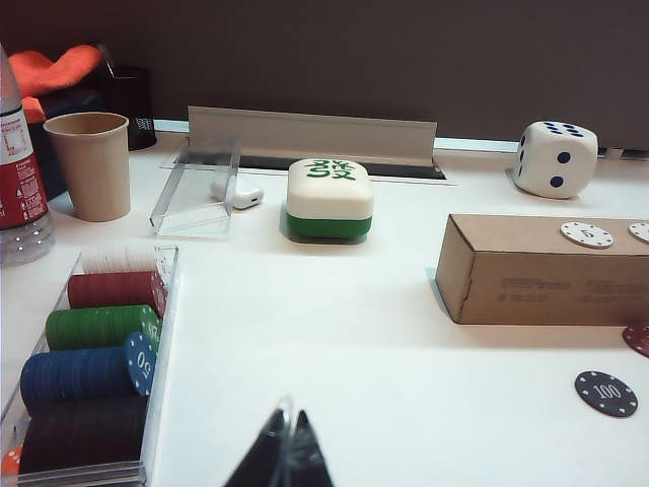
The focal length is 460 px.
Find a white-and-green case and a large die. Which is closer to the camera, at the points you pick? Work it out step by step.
White-and-green case: pixel (329, 198), depth: about 43.6 cm
Large die: pixel (556, 157), depth: about 58.1 cm
Compare the depths: 43.6 < 58.1
Answer: white-and-green case
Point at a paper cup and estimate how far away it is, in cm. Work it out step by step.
Location: (88, 165)
Edges: (85, 113), (88, 220)
Apparent span = sqrt((88 - 85)^2 + (220 - 113)^2) = 107 px
Actual span: about 10.8 cm
Distance from the camera = focal length * actual span / apparent span = 460 * 10.8 / 107 = 46.4 cm
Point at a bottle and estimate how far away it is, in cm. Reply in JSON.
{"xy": [15, 171], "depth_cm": 36.0}
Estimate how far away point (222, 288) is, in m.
0.385
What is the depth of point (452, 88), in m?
0.705
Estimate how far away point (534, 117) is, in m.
0.733
